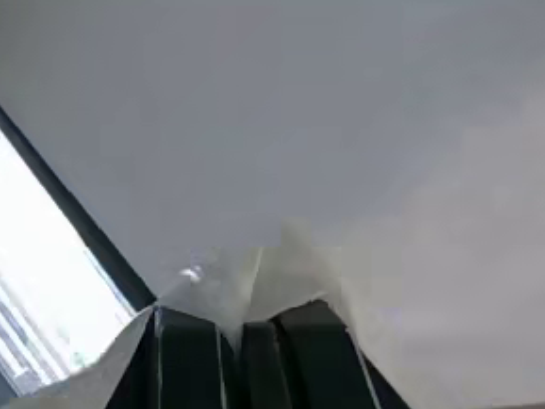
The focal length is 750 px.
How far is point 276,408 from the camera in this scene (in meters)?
0.074

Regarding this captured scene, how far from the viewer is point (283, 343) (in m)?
0.084

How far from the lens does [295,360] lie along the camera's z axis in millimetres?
80

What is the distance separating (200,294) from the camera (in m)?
0.094

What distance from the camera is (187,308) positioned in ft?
0.297

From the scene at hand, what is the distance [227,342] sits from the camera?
8.4 centimetres
